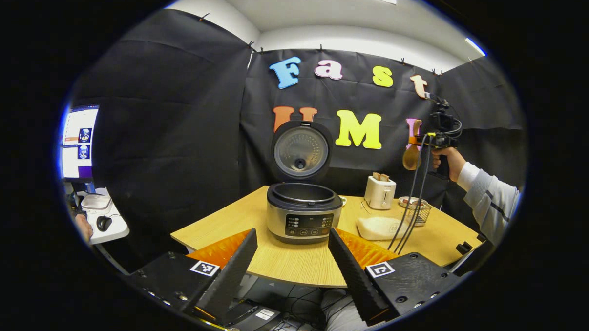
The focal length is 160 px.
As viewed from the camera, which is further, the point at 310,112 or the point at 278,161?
the point at 310,112

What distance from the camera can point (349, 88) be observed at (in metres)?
0.99

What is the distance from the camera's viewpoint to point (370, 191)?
0.72 metres

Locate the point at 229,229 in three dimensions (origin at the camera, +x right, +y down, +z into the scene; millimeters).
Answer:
(-224, 251, 462)

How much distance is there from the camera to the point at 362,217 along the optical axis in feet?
2.03

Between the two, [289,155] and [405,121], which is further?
[405,121]

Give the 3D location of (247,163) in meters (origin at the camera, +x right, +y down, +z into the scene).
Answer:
(-0.358, -0.014, 1.157)

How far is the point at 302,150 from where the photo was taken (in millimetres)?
505

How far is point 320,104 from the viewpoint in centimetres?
104.2

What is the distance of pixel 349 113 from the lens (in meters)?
1.01

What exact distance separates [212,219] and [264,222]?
0.21 m

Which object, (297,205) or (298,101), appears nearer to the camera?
(297,205)

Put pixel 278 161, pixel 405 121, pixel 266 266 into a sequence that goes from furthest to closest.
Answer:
pixel 405 121, pixel 278 161, pixel 266 266

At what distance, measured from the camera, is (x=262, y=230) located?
48.6cm

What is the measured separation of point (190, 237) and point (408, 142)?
1.33 m

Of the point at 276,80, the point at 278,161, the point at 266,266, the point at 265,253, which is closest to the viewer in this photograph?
the point at 266,266

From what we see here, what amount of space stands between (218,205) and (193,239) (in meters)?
0.69

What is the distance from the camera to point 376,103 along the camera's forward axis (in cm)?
95.2

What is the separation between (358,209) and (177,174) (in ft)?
3.37

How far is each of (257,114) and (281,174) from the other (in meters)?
0.81

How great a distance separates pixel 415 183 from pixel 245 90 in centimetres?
157.2

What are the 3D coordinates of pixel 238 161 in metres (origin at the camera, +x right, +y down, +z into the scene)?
(-0.437, -0.036, 1.163)

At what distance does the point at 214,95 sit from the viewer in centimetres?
86.4
